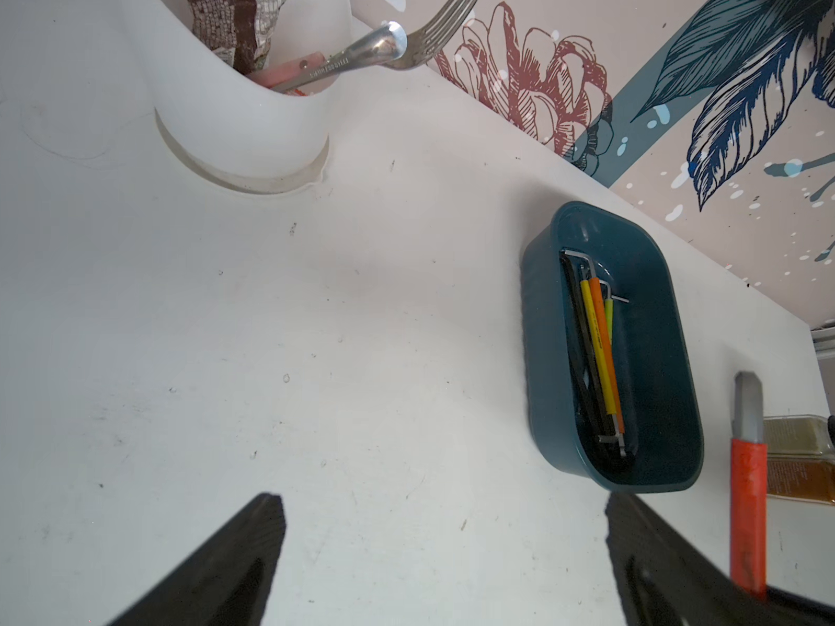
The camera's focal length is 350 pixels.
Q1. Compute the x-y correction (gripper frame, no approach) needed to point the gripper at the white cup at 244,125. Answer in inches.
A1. 4.6 inches left / 3.3 inches up

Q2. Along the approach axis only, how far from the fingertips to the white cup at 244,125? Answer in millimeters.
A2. Around 161 millimeters

